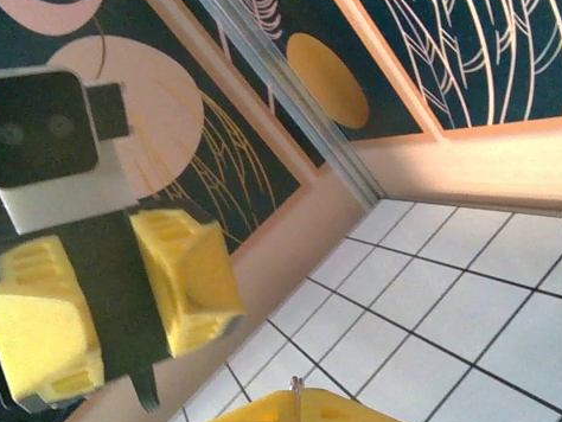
[request] The spot at (483, 285) further away than the spot at (485, 387)?
[reply] yes
[request] What's nearer the camera in this picture, the spot at (425, 93) or the spot at (68, 58)?
[reply] the spot at (425, 93)
[request] Distance of the spot at (144, 371) from camera < 80 millimeters?
[reply] no
[request] Which sits in front relative to the camera, the spot at (454, 32) or the spot at (285, 229)?
[reply] the spot at (454, 32)
